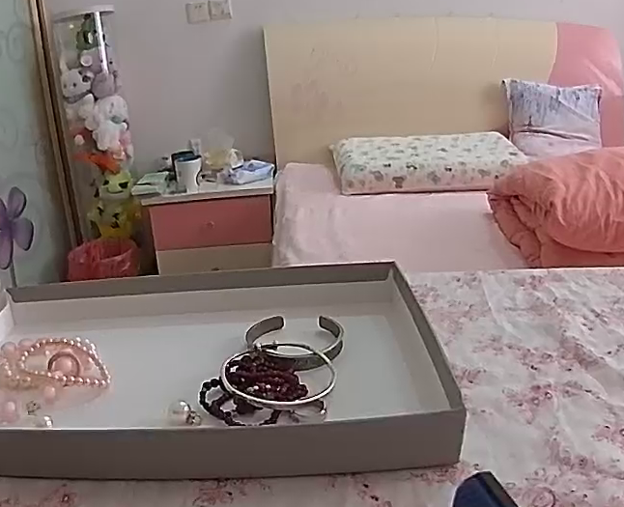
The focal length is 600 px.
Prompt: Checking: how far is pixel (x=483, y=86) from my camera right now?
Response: about 2.23 meters

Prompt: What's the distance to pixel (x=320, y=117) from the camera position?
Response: about 2.25 meters

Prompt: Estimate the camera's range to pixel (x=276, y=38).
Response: about 2.18 meters

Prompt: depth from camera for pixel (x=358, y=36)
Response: about 2.18 meters

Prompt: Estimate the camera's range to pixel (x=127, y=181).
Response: about 2.19 meters

